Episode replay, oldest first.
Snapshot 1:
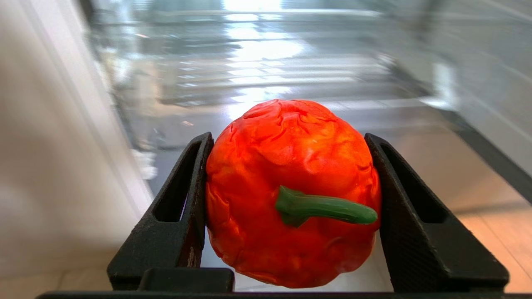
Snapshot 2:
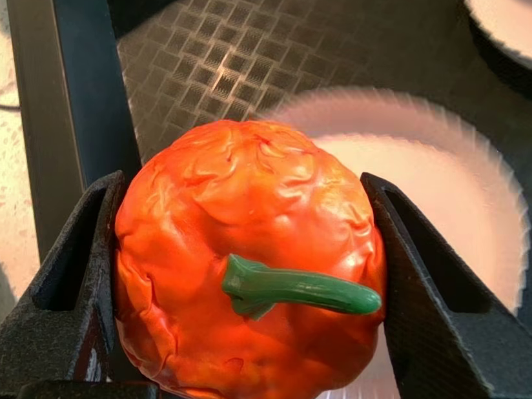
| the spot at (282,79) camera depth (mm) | 170 |
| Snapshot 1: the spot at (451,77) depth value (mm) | 374 |
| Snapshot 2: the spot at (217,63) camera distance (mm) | 176 |
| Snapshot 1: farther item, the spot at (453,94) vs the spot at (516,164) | spot at (453,94) |
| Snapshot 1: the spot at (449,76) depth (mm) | 376 |
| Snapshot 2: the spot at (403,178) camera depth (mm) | 157 |
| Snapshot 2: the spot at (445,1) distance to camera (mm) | 167 |
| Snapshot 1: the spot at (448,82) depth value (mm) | 381 |
